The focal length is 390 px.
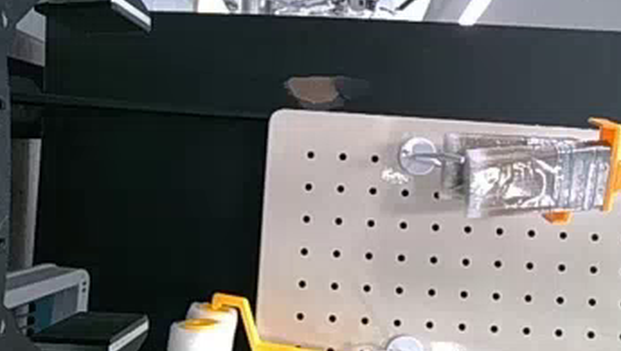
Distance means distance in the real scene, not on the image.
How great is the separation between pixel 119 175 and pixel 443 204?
1.063 feet

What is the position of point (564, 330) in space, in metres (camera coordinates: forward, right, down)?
(0.335, 0.229, 0.140)

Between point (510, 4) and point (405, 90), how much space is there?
1508 mm

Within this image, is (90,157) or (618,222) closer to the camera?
(618,222)

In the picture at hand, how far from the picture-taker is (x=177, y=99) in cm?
41.0

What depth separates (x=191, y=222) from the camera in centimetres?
40.5

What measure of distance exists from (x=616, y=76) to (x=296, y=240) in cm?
35.6

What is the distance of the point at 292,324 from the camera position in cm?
35.5

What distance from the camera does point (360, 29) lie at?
15.48 inches

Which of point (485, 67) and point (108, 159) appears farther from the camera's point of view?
point (108, 159)

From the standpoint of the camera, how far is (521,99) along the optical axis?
1.228 feet

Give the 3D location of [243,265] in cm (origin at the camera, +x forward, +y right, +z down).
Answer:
(39.9, -6.6, 9.1)

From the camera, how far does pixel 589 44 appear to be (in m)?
0.37

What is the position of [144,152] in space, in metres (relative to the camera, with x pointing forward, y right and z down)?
(0.411, -0.169, -0.024)

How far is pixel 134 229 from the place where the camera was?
0.41m

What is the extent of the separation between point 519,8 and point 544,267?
5.170 feet

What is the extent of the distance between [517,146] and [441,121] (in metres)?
0.10

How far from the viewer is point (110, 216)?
0.41m

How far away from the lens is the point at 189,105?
40.9 cm

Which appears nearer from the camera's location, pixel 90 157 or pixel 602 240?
pixel 602 240

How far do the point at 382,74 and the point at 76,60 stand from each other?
12.53 inches
